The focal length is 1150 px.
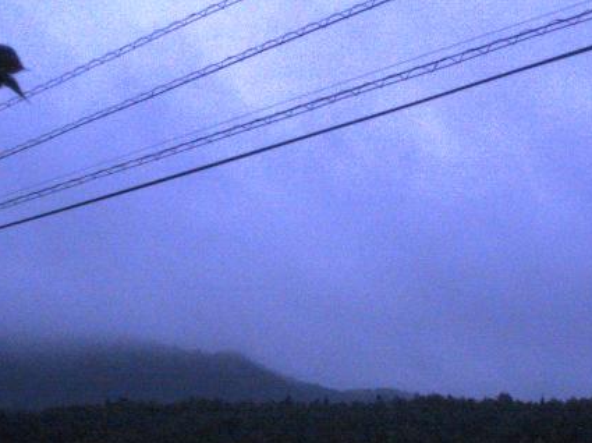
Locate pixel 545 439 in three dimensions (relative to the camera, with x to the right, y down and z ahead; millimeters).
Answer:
(9350, 8173, 42796)

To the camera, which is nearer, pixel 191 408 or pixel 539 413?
pixel 539 413

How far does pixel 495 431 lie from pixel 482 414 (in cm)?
305

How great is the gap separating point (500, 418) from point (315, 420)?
8896mm

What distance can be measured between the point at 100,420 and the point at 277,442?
10.1 meters

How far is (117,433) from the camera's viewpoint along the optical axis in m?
53.6

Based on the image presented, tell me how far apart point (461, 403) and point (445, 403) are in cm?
121

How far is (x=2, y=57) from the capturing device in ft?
17.6

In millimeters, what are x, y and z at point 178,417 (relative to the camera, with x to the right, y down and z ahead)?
(-5775, 9660, 56868)

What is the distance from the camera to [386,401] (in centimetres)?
5715

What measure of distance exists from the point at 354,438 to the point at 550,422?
9803 mm

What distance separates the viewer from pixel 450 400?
2139 inches

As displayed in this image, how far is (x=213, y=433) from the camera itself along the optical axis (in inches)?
2094

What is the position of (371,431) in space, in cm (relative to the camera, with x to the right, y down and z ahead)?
(331, 924, 5051)

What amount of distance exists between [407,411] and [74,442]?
49.8 feet

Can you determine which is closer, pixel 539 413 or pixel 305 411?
pixel 539 413

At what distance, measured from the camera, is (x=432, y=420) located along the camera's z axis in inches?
1998

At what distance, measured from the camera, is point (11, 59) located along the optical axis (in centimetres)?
534

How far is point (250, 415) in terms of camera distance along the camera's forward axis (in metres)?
55.2

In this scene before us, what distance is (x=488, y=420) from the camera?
4880cm
